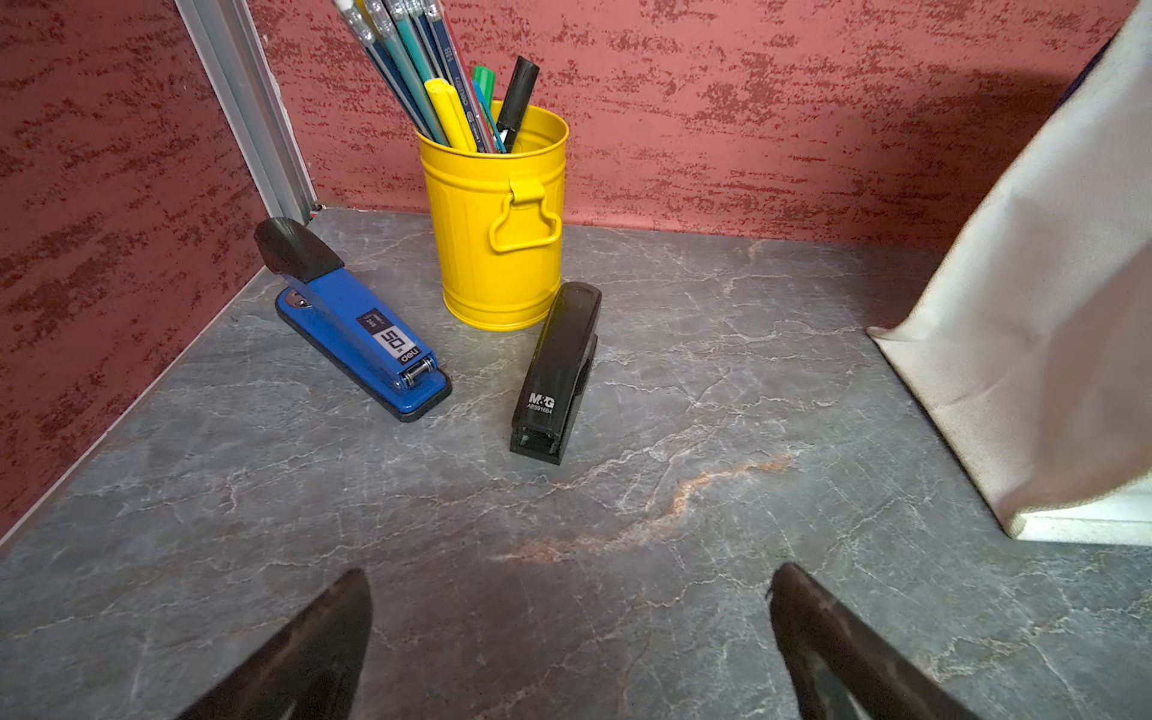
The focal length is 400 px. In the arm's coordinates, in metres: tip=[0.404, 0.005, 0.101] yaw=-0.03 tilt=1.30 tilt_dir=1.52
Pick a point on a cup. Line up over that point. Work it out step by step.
Cup: pixel (474, 248)
Going straight down, the gripper lands at: (553, 681)
Error right in the image: about -0.059 m
Error up in the image: about 0.189 m
Image right, in the arm's axes = (cos(yaw), sin(yaw)) = (cos(-0.03), sin(-0.03)) = (1.000, -0.030)
Image up, in the arm's axes = (-sin(yaw), cos(yaw)) = (0.030, 1.000)
Move = error right * image right + error up * image up = -0.059 * (1.000, -0.030) + 0.189 * (0.030, 1.000) = (-0.053, 0.191) m
Target = tip + move = (0.404, 0.005) + (-0.053, 0.191) = (0.351, 0.196) m
Length of the move = sqrt((-0.053)^2 + 0.191^2) = 0.198 m
Lined up already (within 0.02 m)? 0.198 >= 0.02, so no
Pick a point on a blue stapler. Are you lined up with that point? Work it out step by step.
Blue stapler: pixel (361, 324)
Going straight down, the gripper lands at: (553, 681)
Error right in the image: about -0.114 m
Error up in the image: about 0.142 m
Image right, in the arm's axes = (cos(yaw), sin(yaw)) = (cos(-0.03), sin(-0.03)) = (1.000, -0.030)
Image up, in the arm's axes = (-sin(yaw), cos(yaw)) = (0.030, 1.000)
Move = error right * image right + error up * image up = -0.114 * (1.000, -0.030) + 0.142 * (0.030, 1.000) = (-0.110, 0.145) m
Target = tip + move = (0.404, 0.005) + (-0.110, 0.145) = (0.294, 0.150) m
Length of the move = sqrt((-0.110)^2 + 0.145^2) = 0.182 m
Lined up (within 0.02 m)? 0.182 >= 0.02, so no
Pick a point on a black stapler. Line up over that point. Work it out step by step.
Black stapler: pixel (554, 373)
Going straight down, the gripper lands at: (553, 681)
Error right in the image: about -0.006 m
Error up in the image: about 0.117 m
Image right, in the arm's axes = (cos(yaw), sin(yaw)) = (cos(-0.03), sin(-0.03)) = (1.000, -0.030)
Image up, in the arm's axes = (-sin(yaw), cos(yaw)) = (0.030, 1.000)
Move = error right * image right + error up * image up = -0.006 * (1.000, -0.030) + 0.117 * (0.030, 1.000) = (-0.002, 0.117) m
Target = tip + move = (0.404, 0.005) + (-0.002, 0.117) = (0.402, 0.122) m
Length of the move = sqrt((-0.002)^2 + 0.117^2) = 0.117 m
Lined up already (within 0.02 m)? 0.117 >= 0.02, so no
